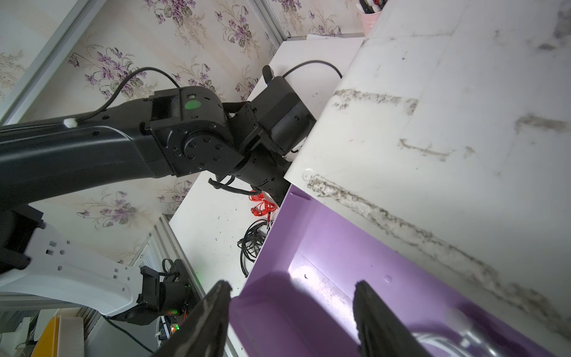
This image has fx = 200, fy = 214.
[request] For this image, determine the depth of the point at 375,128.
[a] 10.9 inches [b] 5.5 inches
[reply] [b] 5.5 inches
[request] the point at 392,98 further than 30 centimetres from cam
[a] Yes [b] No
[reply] [b] No
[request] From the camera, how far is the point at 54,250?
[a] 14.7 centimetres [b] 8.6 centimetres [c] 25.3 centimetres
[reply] [c] 25.3 centimetres
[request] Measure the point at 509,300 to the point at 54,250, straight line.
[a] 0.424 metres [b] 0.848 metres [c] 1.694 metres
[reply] [a] 0.424 metres
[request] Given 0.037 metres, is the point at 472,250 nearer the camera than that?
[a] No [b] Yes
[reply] [a] No
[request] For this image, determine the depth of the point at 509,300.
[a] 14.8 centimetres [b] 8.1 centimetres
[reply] [b] 8.1 centimetres
